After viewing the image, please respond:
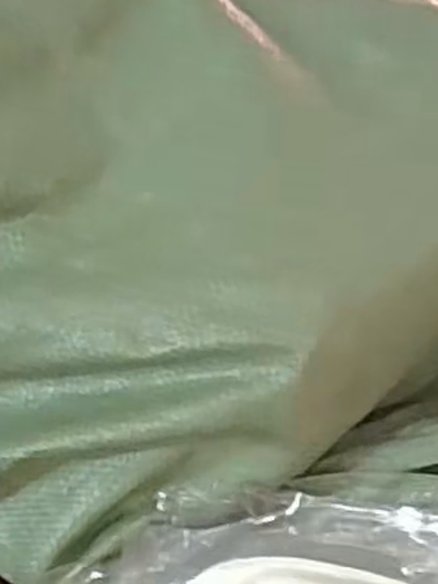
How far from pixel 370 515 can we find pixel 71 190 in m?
0.275

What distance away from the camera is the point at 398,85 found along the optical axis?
1.907 ft

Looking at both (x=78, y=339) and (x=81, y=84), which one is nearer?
(x=78, y=339)

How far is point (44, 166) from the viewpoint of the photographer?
533mm

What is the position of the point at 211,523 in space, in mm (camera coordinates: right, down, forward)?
(-5, 143, 516)

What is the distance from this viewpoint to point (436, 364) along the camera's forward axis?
61.1 cm

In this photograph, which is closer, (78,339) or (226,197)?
(78,339)

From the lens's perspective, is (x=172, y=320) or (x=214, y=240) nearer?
(x=172, y=320)

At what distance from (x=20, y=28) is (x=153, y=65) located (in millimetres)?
81

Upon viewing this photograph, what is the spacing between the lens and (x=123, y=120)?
554 mm

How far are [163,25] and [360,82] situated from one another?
13.0cm

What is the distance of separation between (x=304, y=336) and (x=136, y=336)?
95 mm

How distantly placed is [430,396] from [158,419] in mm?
250

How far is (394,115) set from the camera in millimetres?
578

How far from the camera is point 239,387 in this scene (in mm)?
482

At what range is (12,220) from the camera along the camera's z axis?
0.531m

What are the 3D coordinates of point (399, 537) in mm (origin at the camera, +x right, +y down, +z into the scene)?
(115, 156, 526)

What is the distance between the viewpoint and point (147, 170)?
1.823 feet

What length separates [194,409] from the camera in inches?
19.06

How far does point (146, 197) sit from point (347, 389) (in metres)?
0.173

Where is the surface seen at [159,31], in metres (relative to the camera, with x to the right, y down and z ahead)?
(-0.036, -0.159, 0.570)
